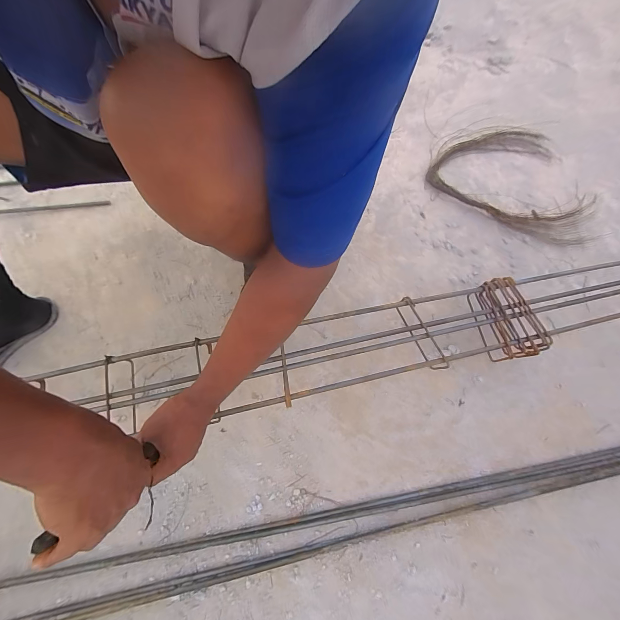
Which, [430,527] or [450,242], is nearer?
[430,527]

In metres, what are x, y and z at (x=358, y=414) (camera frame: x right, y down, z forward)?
(0.101, 0.220, 0.615)

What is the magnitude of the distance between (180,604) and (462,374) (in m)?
0.689

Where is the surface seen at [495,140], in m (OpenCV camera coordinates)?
(0.601, -0.548, 0.950)

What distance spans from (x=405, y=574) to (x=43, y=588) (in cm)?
64.2

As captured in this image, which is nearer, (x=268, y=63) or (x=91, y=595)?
(x=268, y=63)

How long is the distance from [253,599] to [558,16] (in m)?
2.238

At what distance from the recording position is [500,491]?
56.2cm

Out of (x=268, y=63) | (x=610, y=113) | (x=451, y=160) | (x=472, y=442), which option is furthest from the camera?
(x=610, y=113)

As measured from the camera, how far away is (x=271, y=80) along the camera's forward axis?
0.172 m

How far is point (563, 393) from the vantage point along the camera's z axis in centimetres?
69.3

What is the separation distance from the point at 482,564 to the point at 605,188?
1.068m

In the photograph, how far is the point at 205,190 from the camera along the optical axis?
8.28 inches

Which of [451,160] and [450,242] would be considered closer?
[450,242]

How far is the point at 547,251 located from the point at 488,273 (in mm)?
203

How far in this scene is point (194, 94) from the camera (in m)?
0.190

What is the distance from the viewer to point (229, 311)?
0.692m

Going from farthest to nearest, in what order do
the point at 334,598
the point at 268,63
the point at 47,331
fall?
the point at 47,331 > the point at 334,598 > the point at 268,63

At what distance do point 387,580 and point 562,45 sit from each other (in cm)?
188.3

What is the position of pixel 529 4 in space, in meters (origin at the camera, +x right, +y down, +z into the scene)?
(1.038, -1.444, 1.386)

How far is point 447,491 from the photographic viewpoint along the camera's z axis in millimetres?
565

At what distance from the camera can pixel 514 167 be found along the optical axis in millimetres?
889

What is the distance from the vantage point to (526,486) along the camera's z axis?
56.7cm
